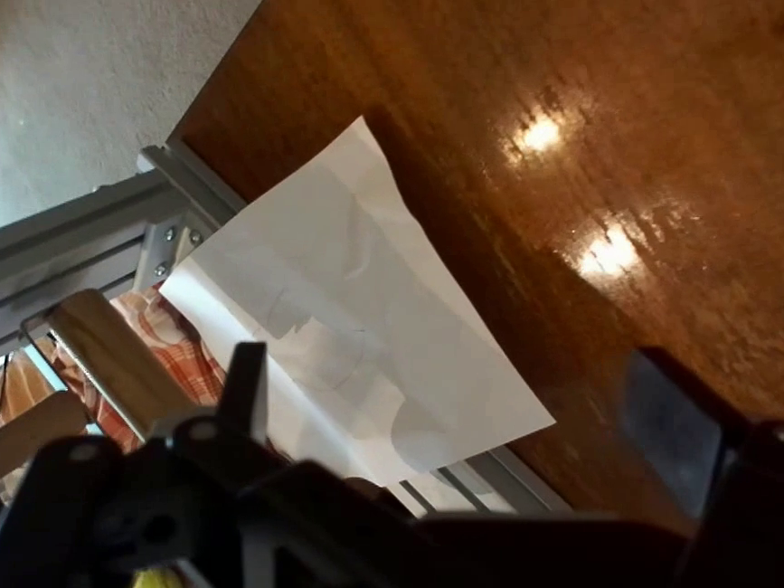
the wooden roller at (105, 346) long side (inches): 4
